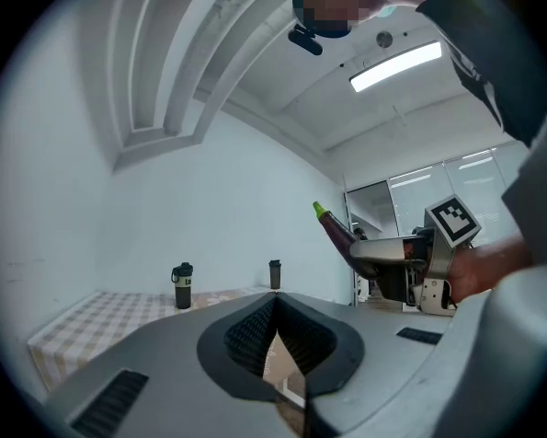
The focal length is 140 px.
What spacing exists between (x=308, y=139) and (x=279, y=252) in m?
2.271

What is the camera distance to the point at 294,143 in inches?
82.90

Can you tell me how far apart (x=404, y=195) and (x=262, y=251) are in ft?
8.038

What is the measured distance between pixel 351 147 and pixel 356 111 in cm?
80.8

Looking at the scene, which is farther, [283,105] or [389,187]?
[389,187]

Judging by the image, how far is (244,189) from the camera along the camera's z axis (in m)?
1.126

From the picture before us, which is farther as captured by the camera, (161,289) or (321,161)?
(321,161)

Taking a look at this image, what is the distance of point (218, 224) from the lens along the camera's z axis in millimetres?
927

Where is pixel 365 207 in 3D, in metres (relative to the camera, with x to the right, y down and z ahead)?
(1.917, -0.247, 2.567)

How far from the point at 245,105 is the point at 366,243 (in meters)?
2.099

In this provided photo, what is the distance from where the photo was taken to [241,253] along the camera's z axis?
3.279 feet

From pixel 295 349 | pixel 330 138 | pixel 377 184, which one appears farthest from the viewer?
pixel 330 138

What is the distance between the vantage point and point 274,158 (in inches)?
57.40

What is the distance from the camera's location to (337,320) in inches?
2.25

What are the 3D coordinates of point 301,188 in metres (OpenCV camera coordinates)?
(0.356, -0.388, 1.693)

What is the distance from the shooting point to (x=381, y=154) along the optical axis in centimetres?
215.2

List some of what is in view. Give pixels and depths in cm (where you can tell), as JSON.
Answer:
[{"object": "table", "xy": [85, 321]}, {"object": "eggplant", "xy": [335, 229], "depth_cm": 20.3}]

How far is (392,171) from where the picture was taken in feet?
6.619
